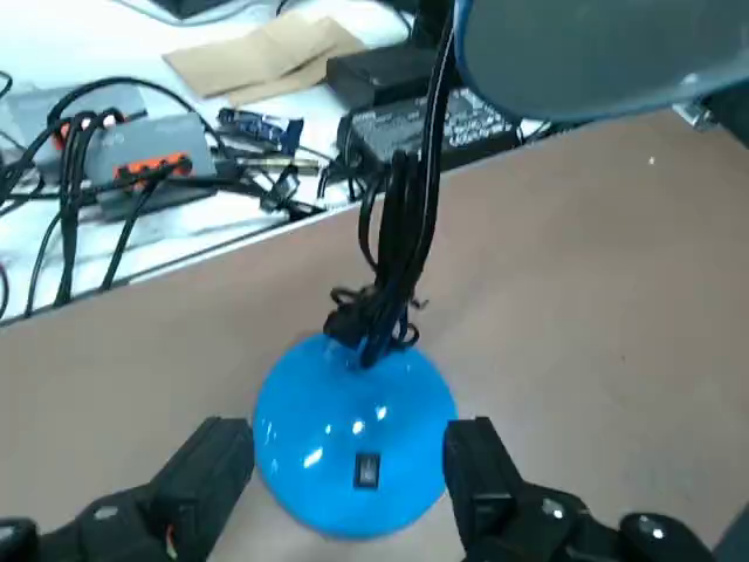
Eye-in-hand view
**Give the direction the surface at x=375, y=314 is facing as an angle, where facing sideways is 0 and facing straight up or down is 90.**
about 1°

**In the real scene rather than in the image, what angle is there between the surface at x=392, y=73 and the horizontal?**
about 6°

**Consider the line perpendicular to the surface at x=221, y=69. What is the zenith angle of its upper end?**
about 1°

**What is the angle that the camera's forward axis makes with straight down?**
about 35°

